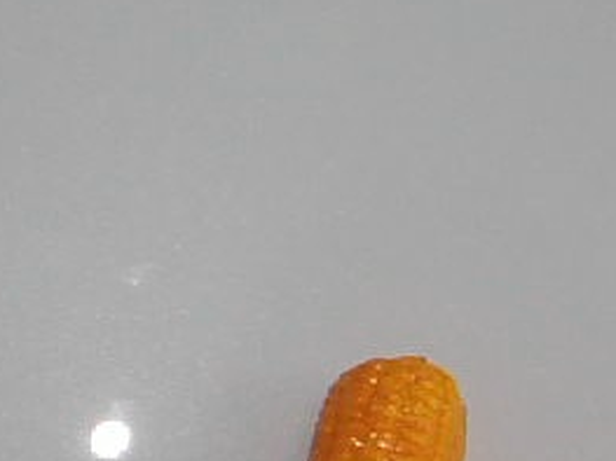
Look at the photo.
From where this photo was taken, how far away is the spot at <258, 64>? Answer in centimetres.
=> 49.5 centimeters
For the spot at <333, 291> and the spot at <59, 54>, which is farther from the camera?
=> the spot at <59, 54>
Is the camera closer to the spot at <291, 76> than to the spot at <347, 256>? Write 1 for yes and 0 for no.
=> 0
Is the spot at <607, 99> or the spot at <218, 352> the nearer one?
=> the spot at <218, 352>
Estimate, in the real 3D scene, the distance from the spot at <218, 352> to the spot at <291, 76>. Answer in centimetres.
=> 14.4 centimeters
